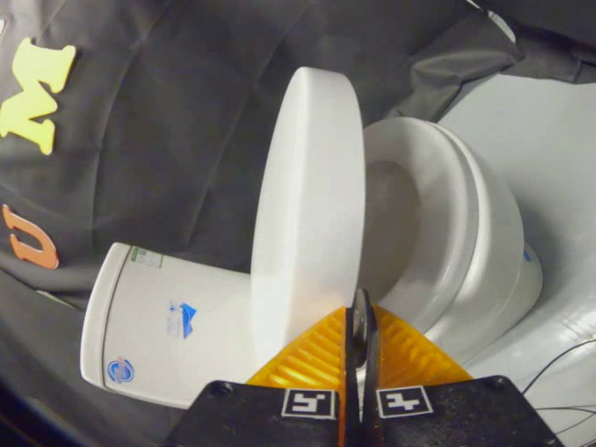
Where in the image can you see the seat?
(446,212)

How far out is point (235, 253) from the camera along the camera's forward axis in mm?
1230

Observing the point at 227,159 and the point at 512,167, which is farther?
the point at 227,159

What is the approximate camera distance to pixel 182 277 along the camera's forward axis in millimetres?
560

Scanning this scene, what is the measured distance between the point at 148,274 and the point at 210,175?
1.707 ft

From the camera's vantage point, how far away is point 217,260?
123.6 centimetres

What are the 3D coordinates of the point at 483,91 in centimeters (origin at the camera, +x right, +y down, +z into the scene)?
(54.2, -45.3, 65.4)

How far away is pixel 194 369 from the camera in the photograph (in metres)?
0.397

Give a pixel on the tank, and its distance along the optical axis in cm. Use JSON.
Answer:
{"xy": [172, 320], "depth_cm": 46.2}

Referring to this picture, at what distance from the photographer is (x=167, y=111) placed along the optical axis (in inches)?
29.50

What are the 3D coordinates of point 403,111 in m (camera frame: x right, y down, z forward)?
(0.344, -0.433, 0.865)

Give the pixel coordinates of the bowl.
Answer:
[496, 271]

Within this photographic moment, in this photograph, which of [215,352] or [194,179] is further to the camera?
[194,179]

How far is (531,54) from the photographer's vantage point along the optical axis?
0.459 metres

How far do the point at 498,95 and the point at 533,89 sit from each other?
120 millimetres

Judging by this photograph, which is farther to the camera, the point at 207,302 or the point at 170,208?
the point at 170,208

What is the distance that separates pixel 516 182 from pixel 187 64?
935 mm

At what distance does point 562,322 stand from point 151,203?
47.74 inches

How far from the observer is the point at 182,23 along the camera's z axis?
56.5 cm

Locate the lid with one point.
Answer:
(309, 212)

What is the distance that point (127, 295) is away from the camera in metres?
0.451
